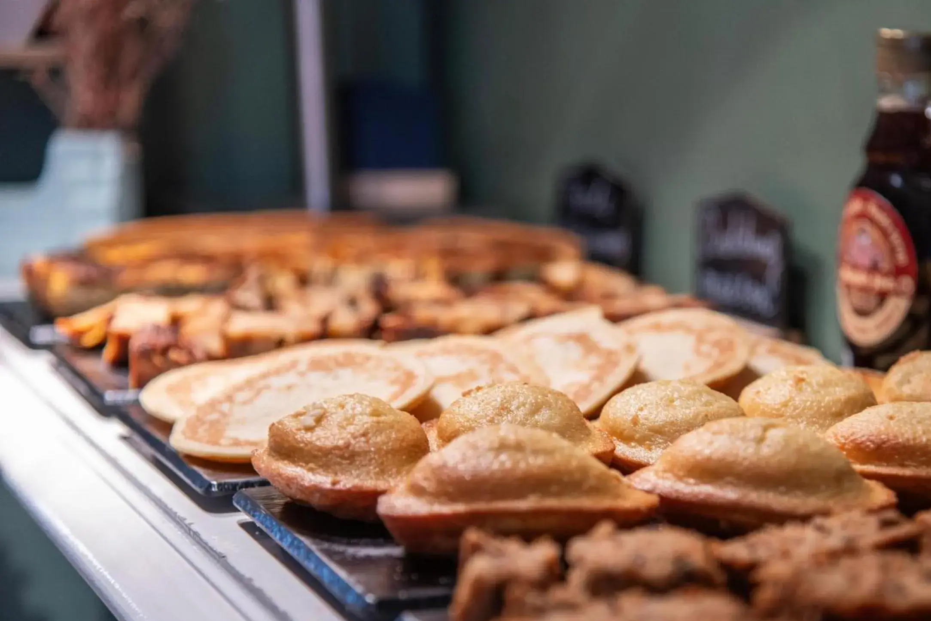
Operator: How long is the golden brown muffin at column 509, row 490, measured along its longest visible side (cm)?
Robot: approximately 11 cm
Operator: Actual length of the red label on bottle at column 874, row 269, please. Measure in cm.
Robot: approximately 8 cm
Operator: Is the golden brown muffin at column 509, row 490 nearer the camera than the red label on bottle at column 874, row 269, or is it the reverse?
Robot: the golden brown muffin
